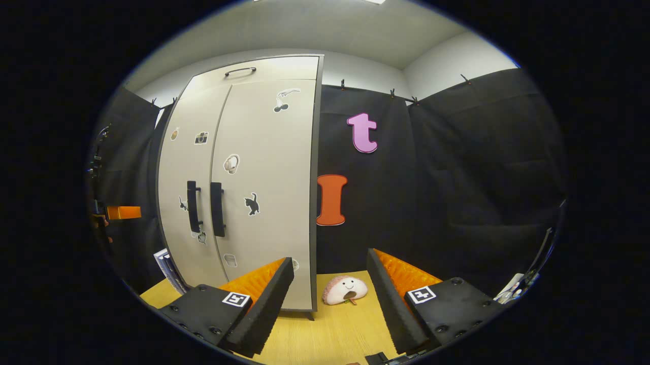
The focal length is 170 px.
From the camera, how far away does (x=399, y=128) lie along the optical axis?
1.053m

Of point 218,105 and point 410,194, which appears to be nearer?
point 218,105

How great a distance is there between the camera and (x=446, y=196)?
2.686 ft

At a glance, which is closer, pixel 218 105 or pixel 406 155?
pixel 218 105

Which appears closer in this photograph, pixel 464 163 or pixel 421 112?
pixel 464 163

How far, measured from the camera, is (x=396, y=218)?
99.2cm

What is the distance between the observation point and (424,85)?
4.182 feet

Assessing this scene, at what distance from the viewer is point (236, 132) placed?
0.367m

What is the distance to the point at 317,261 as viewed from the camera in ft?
3.059

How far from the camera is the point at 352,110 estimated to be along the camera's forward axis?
1.034 m

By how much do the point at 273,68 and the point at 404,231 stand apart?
126.3cm

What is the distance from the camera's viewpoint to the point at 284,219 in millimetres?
392

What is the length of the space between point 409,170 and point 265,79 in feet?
3.438

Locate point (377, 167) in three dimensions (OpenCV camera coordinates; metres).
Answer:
(0.336, -0.143, 1.002)

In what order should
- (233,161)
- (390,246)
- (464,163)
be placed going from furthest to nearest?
1. (390,246)
2. (464,163)
3. (233,161)

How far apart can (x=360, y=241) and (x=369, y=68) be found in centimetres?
218.3

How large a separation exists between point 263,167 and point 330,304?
781mm

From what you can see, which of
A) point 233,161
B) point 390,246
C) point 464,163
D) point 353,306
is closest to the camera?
point 233,161

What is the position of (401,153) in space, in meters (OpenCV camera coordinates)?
(0.539, -0.266, 1.034)

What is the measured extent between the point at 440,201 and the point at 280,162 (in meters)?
0.989

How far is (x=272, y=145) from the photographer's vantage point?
15.20 inches

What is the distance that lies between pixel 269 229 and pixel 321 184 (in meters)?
0.586

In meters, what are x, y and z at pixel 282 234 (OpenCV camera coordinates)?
(-0.110, 0.141, 0.390)
